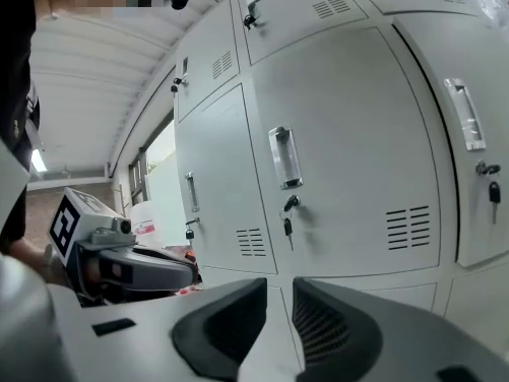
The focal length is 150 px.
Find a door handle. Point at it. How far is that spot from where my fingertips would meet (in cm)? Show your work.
Where the fingertips would meet: pixel (268, 276), depth ≈ 10.7 cm
Door handle: pixel (279, 157), depth ≈ 26.6 cm
Ahead = object depth − fingertip depth = 26.6 − 10.7 = 15.9 cm
Right of the fingertips ≈ 1.1 cm
Down from the fingertips ≈ -13.6 cm
Distance = √(ahead² + right² + down²) = √(15.9² + 1.1² + (-13.6)²) = 21.0 cm
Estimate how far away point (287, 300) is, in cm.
29.9
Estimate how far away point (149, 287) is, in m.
0.113
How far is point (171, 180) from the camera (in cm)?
179.5
